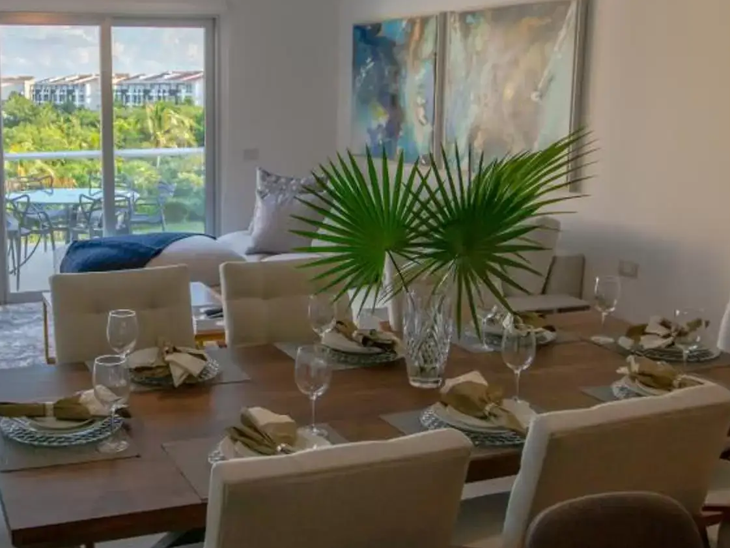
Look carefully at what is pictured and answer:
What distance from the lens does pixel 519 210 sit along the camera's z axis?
2923 millimetres

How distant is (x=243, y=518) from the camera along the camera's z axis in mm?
1614

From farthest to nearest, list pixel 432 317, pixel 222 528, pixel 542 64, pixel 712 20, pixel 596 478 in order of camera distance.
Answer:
pixel 542 64 → pixel 712 20 → pixel 432 317 → pixel 596 478 → pixel 222 528

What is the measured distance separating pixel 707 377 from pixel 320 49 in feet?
15.9

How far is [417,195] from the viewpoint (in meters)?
2.97

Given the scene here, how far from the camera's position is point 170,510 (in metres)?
1.84

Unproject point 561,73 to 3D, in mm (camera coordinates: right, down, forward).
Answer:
(949, -1015, 4837)

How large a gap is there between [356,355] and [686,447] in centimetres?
106

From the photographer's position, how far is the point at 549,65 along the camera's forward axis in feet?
16.1

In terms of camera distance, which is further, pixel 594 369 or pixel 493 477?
pixel 594 369

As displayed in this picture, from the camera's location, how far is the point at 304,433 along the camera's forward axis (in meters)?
2.18

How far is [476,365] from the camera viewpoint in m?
2.88

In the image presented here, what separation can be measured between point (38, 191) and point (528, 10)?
3.54 m

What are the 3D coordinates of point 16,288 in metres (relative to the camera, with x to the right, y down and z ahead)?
(-2.57, 0.10, 6.38)

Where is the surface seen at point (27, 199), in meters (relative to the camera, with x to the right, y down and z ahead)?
(-2.45, -0.54, 6.27)

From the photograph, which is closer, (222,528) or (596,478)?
(222,528)

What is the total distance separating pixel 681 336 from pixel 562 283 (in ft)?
5.76

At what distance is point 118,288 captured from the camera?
292 centimetres

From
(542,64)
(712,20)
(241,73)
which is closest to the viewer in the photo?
(712,20)

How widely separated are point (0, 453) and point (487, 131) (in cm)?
388

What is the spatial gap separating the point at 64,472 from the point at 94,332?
97 cm

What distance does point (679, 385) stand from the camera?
2.70 metres

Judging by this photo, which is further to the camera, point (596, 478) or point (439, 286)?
point (439, 286)
